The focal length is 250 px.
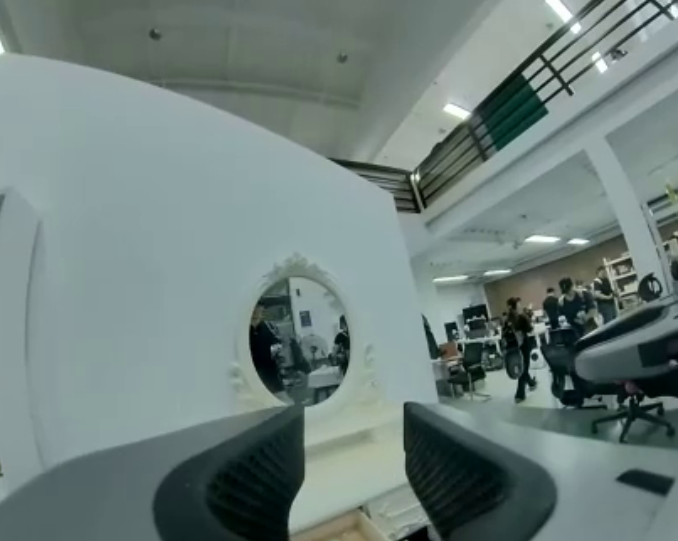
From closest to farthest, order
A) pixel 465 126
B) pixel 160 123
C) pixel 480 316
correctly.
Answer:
1. pixel 160 123
2. pixel 465 126
3. pixel 480 316

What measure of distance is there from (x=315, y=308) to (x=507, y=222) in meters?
3.965

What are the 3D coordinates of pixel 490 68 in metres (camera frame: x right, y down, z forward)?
(2.731, -3.836, 3.570)

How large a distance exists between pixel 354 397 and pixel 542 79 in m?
3.895

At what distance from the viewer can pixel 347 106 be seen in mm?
5186

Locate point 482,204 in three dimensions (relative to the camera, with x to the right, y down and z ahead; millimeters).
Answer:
(2027, -974, 3266)

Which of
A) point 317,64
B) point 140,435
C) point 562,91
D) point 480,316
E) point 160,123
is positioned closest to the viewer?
point 140,435

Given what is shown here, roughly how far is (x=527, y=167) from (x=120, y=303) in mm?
3851

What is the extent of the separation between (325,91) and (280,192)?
4.910 metres

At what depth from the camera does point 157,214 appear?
1.016 metres

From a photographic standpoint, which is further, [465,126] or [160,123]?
[465,126]

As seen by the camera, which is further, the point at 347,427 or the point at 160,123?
the point at 160,123

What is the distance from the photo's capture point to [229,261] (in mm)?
1081

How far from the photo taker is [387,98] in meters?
4.811

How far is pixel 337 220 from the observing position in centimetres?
133.4

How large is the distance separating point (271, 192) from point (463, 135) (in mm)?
3603

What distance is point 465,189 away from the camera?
3404 mm

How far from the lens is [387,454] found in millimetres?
815

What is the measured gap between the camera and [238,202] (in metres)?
1.166

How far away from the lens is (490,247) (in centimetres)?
478.5

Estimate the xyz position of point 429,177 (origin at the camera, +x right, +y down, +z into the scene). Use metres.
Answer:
(1.632, -1.719, 4.322)

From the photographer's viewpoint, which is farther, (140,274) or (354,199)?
(354,199)

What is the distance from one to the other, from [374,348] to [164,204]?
121.1 centimetres
